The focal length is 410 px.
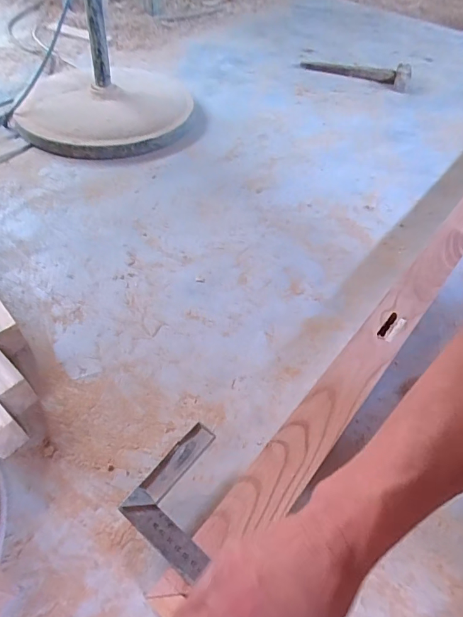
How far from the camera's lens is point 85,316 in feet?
2.033

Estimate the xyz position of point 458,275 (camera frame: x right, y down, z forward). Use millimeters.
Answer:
(407, -59, 741)

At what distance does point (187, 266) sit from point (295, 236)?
0.221m

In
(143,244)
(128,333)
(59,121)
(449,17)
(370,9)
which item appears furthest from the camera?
(449,17)

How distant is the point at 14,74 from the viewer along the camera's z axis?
1210 mm

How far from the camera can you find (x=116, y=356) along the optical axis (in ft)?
1.886

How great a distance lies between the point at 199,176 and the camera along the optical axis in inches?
35.20

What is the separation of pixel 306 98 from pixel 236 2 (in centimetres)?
81.5

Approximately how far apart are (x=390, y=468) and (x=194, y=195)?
2.251 ft

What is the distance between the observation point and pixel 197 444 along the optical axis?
45.5cm

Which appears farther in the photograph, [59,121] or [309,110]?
[309,110]

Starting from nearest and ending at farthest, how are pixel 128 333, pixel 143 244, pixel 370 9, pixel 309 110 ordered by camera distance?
pixel 128 333 → pixel 143 244 → pixel 309 110 → pixel 370 9

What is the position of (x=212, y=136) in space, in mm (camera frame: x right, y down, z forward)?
(-47, -417, 996)

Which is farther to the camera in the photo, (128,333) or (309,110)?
(309,110)

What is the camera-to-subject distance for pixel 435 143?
1018mm

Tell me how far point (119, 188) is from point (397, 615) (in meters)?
0.807

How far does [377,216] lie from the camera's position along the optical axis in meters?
0.836

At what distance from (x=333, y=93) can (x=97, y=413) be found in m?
1.100

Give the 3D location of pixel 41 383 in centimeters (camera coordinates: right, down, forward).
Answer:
(-25.4, 10.0, 53.9)

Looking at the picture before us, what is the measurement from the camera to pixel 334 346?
0.618 m

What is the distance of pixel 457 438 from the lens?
259 millimetres

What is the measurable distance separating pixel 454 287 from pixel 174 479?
0.580 m

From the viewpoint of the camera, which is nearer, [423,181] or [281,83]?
[423,181]
